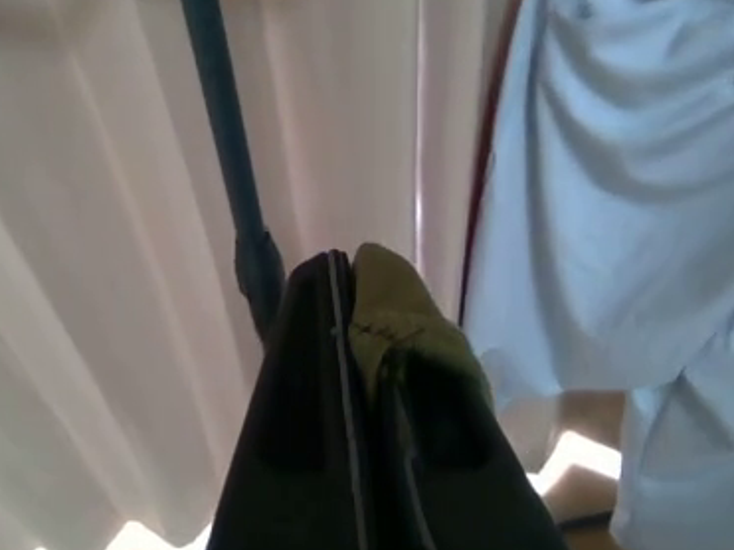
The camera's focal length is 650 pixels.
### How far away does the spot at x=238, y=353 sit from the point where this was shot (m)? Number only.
0.79

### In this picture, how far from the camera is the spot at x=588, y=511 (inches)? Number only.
46

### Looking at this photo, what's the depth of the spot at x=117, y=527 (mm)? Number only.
1181

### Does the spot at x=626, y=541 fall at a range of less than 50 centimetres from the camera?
No.

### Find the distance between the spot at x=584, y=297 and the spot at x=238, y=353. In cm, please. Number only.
40

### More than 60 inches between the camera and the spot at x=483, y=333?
No.

